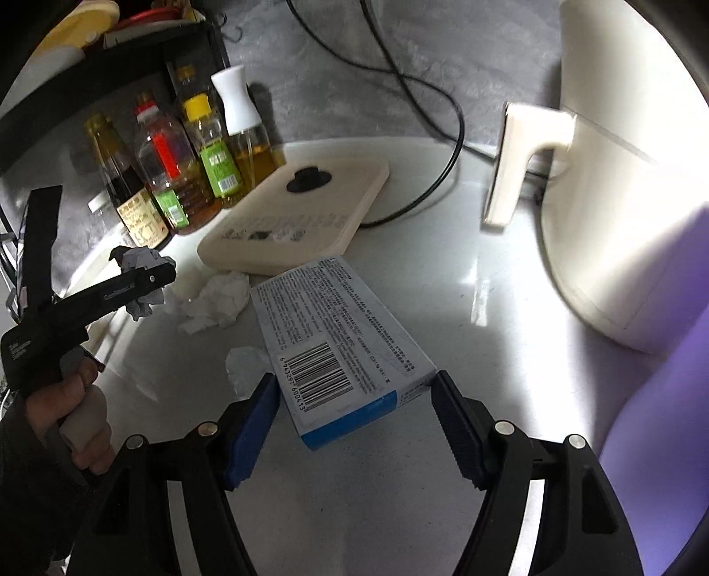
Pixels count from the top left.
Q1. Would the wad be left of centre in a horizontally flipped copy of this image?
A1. no

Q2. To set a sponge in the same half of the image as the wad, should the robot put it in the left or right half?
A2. left

